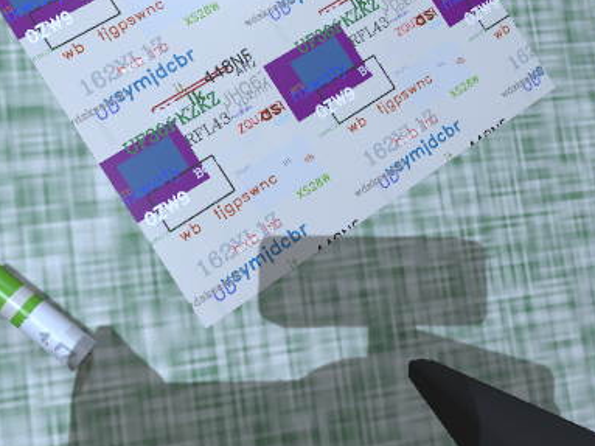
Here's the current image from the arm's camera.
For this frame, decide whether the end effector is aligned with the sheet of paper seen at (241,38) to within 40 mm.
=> No.
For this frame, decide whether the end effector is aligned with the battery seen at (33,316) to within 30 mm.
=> No.
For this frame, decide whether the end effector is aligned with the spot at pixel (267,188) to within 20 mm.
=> No.
